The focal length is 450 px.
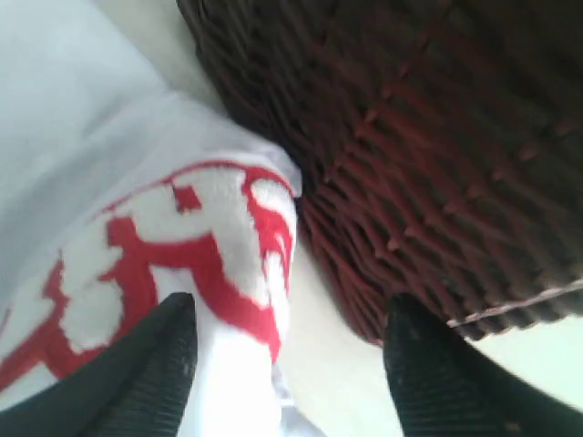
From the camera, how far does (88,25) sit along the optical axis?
0.932ft

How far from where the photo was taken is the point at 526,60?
10.8 centimetres

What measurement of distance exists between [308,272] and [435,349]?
18.2cm

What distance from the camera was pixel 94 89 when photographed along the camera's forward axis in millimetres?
270

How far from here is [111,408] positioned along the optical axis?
0.067 metres

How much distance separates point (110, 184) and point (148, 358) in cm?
16.9

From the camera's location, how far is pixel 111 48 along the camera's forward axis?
0.926 ft

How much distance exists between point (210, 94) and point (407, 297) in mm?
213

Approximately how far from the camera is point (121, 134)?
25.1cm

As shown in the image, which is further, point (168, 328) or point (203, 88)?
point (203, 88)

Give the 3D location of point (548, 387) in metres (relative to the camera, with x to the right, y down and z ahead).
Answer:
(0.158, 0.114, 0.277)

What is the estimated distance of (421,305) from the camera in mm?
108

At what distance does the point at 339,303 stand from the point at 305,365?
0.040 meters

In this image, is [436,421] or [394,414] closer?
[436,421]

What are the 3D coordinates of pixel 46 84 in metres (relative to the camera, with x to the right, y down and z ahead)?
(-0.142, -0.068, 0.264)

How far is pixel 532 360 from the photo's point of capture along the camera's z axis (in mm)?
281

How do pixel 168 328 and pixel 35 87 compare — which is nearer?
pixel 168 328

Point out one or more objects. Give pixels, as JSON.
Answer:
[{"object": "basket", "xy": [419, 127]}, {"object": "lettered cloth", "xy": [173, 256]}]
